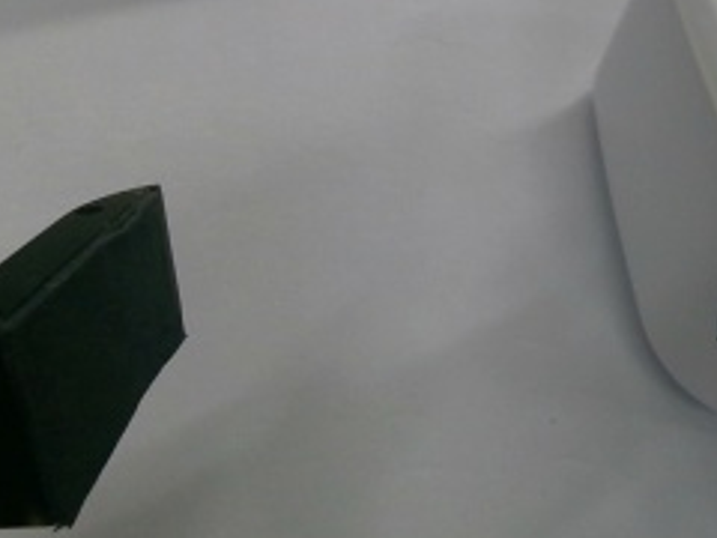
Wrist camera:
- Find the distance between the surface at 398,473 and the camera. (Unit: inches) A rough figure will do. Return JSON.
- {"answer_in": 5}
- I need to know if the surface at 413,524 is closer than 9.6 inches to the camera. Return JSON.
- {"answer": true}
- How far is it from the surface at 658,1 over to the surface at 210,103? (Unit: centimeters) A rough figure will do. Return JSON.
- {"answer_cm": 12}
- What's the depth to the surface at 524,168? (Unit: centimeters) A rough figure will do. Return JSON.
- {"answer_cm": 17}
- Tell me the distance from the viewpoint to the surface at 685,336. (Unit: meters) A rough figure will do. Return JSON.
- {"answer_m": 0.13}
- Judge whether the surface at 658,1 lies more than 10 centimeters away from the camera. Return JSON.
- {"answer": true}
